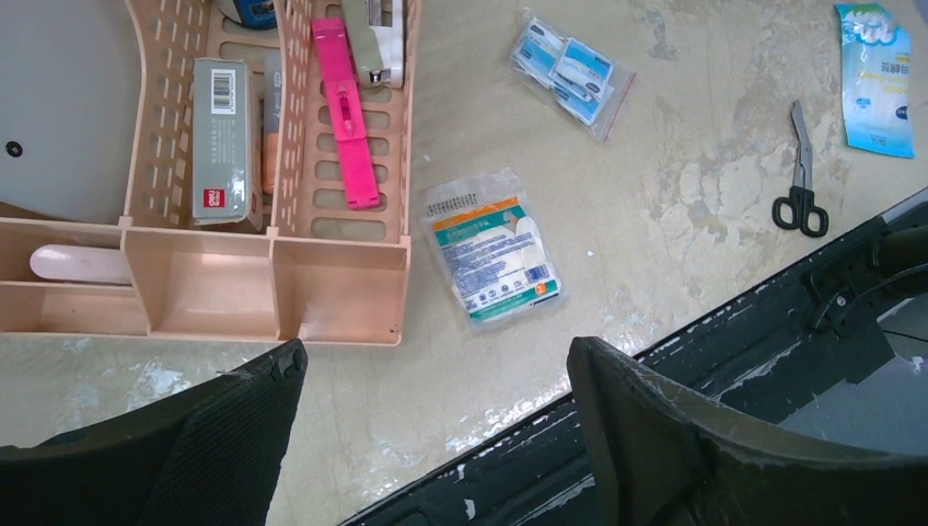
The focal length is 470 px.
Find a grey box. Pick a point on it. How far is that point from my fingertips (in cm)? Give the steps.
Where the fingertips would meet: at (446, 347), depth: about 14.8 cm
Grey box: at (227, 121), depth: about 31.2 cm
Ahead = object depth - fingertip depth = 31.2 - 14.8 = 16.4 cm
Right of the fingertips: about -15.6 cm
Down from the fingertips: about -12.3 cm
Straight-line distance = sqrt(ahead^2 + right^2 + down^2) = sqrt(16.4^2 + (-15.6)^2 + (-12.3)^2) = 25.8 cm
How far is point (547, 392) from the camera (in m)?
0.389
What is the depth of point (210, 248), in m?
0.309
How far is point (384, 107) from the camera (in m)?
0.393
